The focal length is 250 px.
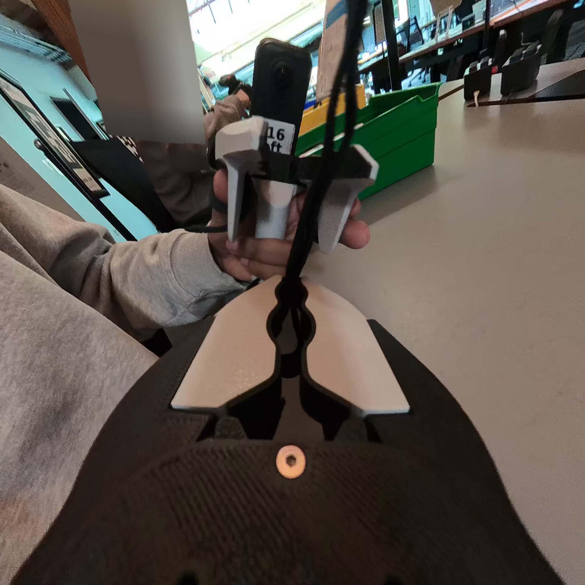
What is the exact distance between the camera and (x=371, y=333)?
0.296 feet

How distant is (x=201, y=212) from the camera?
37.92 inches

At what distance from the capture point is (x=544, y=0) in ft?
4.07

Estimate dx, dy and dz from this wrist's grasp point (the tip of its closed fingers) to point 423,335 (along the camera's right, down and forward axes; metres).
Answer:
(0.100, 0.040, 0.040)

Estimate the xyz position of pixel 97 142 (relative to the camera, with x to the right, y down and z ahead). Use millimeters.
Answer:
(-749, -576, 942)

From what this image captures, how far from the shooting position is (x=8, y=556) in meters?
0.14

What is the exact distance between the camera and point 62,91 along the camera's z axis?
13.554ft

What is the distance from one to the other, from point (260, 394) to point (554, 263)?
0.794ft

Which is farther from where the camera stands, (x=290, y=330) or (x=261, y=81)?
(x=290, y=330)

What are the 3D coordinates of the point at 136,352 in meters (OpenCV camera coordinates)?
(-0.158, 0.061, 0.248)

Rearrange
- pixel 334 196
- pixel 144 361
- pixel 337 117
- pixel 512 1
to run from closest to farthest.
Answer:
pixel 334 196, pixel 144 361, pixel 337 117, pixel 512 1

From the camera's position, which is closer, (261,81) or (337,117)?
(261,81)

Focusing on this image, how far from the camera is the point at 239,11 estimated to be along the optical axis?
4513mm

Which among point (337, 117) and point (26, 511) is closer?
point (26, 511)

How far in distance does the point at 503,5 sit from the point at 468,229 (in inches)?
100.76

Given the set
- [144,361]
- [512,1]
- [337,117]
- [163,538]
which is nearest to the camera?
[163,538]

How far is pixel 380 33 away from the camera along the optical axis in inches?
112.57

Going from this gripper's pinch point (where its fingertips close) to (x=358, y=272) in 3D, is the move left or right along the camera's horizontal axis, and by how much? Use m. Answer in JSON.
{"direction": "right", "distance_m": 0.073}

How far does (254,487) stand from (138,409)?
0.04 metres

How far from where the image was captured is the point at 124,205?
4004mm

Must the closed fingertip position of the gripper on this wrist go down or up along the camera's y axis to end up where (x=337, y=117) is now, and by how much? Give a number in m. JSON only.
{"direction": "up", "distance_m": 0.346}

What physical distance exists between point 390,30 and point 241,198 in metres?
1.68

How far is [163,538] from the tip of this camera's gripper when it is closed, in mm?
117

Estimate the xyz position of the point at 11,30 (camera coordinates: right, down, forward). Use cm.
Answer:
(-355.8, -331.1, 310.7)

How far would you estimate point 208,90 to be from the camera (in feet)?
15.86

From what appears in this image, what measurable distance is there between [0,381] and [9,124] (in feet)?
15.33

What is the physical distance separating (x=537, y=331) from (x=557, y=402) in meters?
0.05
